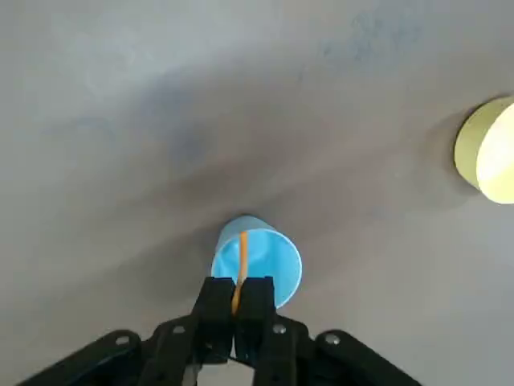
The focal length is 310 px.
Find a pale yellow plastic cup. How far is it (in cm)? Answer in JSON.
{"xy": [490, 177], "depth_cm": 36.4}
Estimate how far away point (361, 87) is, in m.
0.306
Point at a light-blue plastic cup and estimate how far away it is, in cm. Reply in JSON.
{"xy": [274, 256], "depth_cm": 32.6}
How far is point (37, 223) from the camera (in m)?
0.289
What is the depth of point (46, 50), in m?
0.243
